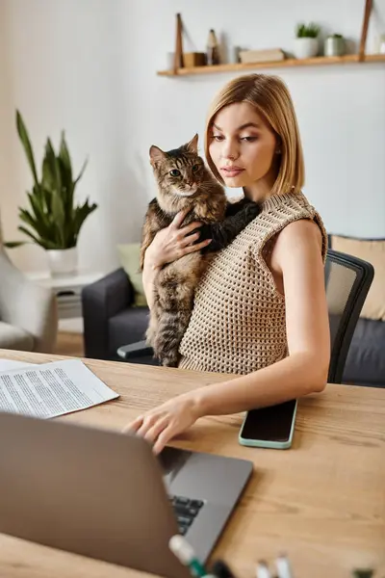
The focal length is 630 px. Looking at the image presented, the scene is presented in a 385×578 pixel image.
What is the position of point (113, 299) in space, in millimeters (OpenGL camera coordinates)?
(-405, -52, -3238)

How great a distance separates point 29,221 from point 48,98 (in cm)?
80

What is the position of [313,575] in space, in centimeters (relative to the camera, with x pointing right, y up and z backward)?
(13, -32, -71)

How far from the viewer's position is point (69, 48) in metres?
3.62

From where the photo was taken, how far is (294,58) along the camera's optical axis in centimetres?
323

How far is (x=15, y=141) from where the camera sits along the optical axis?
3850 mm

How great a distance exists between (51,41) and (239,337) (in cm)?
288

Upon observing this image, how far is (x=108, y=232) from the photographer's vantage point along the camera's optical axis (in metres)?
3.85

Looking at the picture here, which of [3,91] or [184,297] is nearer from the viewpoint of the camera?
[184,297]

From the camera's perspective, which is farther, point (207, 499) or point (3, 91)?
point (3, 91)

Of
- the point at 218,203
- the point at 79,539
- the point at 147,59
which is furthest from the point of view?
the point at 147,59

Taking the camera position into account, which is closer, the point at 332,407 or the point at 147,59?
the point at 332,407

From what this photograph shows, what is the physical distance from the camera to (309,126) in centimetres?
336

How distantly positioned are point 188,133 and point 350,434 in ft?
9.11

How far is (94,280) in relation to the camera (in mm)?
3617

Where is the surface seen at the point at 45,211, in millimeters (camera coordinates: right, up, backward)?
(-820, 433, -3545)

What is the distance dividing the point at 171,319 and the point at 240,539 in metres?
0.79

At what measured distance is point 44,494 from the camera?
28.6 inches

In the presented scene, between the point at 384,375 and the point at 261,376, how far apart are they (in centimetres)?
186

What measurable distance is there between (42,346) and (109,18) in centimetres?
189

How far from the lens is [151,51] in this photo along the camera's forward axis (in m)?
3.51

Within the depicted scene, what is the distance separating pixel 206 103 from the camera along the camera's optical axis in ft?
11.5

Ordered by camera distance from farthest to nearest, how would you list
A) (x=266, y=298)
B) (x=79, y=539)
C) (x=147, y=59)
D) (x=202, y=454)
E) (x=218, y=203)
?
(x=147, y=59) > (x=218, y=203) > (x=266, y=298) > (x=202, y=454) > (x=79, y=539)
